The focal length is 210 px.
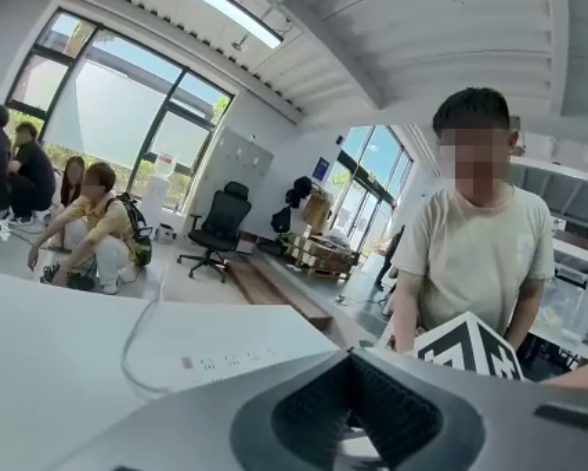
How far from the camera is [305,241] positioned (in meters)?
3.439

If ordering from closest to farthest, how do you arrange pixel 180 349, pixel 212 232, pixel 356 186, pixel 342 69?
pixel 180 349
pixel 342 69
pixel 212 232
pixel 356 186

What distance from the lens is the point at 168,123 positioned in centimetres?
298.1

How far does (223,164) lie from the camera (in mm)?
2932

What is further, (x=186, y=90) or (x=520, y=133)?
(x=186, y=90)

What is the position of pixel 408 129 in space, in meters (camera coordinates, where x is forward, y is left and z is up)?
(4.363, -2.715, 2.716)

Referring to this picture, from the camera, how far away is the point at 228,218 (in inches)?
106.70

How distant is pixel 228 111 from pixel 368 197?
11.671 feet

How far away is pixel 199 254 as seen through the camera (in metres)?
2.998

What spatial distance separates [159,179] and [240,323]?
280.4 cm

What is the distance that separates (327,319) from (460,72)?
2826 mm

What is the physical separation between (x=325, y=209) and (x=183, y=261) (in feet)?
9.071

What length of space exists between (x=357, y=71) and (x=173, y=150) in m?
2.879

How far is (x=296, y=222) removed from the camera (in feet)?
13.701

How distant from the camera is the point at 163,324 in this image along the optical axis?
37.8 centimetres

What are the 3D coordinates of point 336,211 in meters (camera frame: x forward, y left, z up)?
(4.720, -0.968, 0.566)

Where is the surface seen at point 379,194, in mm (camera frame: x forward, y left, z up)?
(5006, -2164, 1084)

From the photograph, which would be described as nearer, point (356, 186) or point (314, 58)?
point (314, 58)

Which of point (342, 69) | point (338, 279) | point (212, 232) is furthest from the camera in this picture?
point (338, 279)

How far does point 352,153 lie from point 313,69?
7.935ft

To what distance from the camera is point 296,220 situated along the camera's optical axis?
4172 mm

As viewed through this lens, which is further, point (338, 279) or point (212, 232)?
point (338, 279)

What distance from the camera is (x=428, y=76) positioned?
60.67 inches
